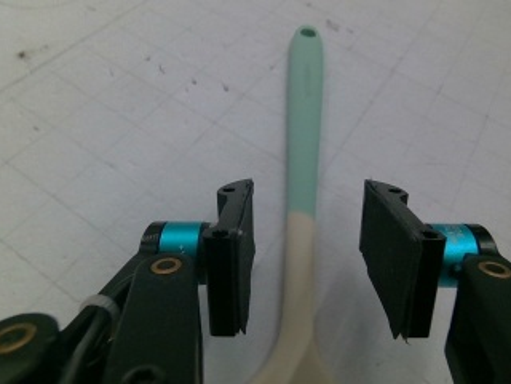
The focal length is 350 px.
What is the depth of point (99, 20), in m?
0.166
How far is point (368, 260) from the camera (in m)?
0.107
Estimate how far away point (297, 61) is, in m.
0.160
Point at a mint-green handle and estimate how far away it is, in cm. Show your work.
Pixel: (305, 56)
Opposite edges: (288, 121), (320, 121)
Span in the image = 320 - 288 = 32 px
True span: about 1.4 cm
Distance = focal length * true span / span in the image = 350 * 1.4 / 32 = 15.3 cm
